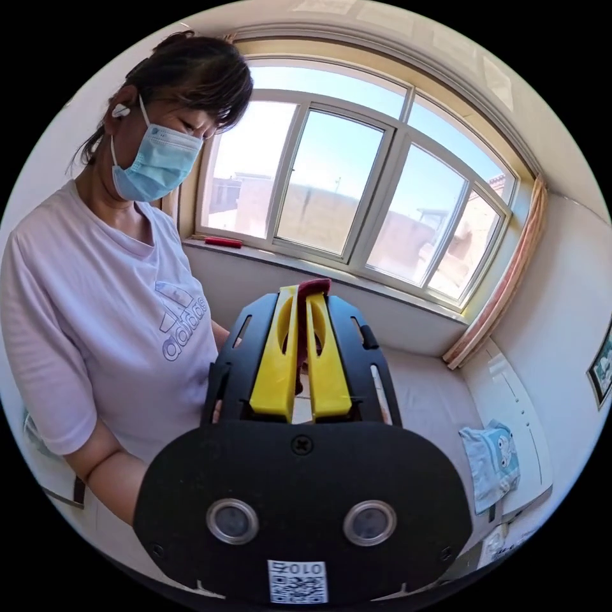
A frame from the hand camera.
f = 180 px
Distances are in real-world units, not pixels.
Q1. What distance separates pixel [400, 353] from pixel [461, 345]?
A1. 2.4 ft.

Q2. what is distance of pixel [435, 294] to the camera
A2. 4.8 ft.

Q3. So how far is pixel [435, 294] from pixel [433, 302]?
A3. 0.3 ft.

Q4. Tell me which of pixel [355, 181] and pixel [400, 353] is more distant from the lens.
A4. Pixel [400, 353].

